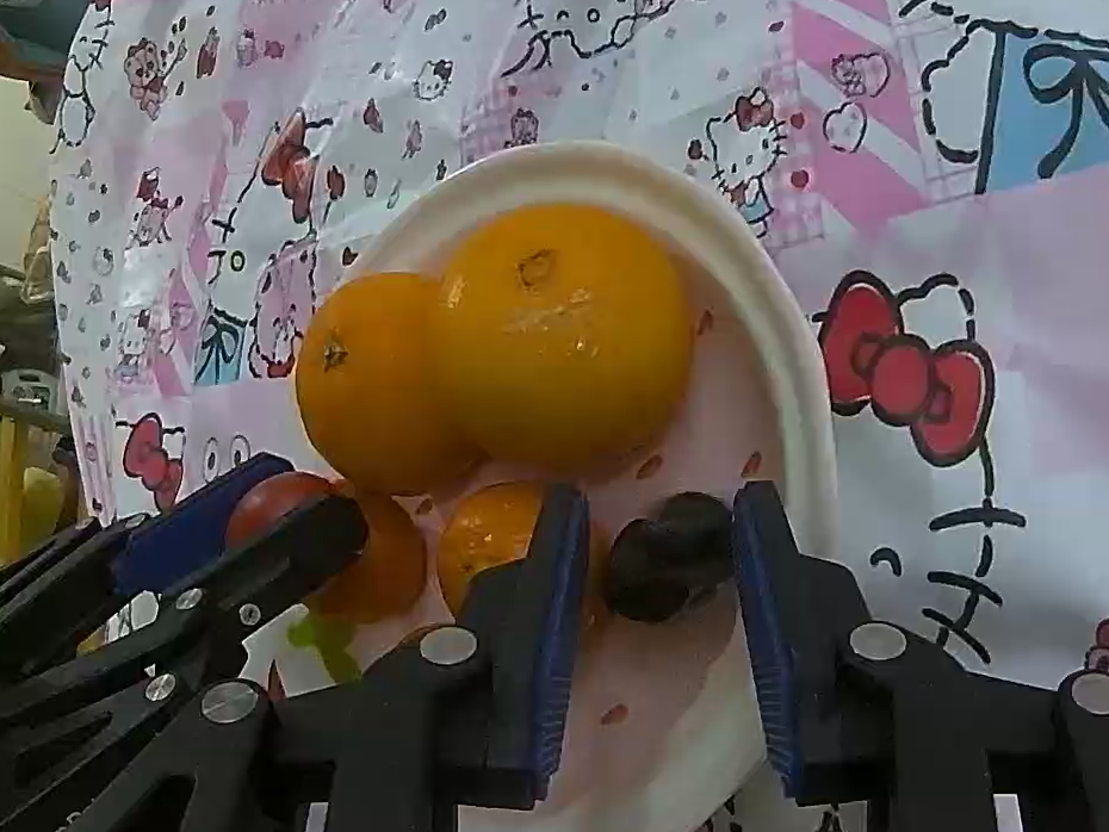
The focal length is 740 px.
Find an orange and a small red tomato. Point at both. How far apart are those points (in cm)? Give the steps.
Orange: pixel (563, 321), depth ≈ 15.0 cm
Small red tomato: pixel (284, 494), depth ≈ 16.4 cm
Gap in the image plane ≈ 8.6 cm
Depth gap = 16.4 - 15.0 = 1.4 cm
Straight-line distance = sqrt(gap in the image plane^2 + depth gap^2) = sqrt(8.6^2 + 1.4^2) = 8.7 cm
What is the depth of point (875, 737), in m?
0.065
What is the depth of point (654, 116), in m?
0.199
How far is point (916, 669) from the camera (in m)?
0.069
